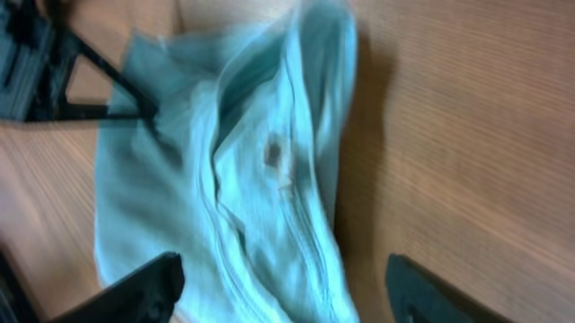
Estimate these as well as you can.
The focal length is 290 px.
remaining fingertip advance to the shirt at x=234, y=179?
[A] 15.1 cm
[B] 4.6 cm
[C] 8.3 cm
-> [C]
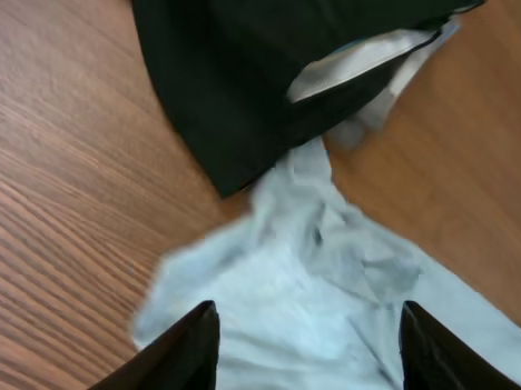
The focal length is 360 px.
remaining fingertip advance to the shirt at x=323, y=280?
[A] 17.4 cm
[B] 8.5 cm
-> [A]
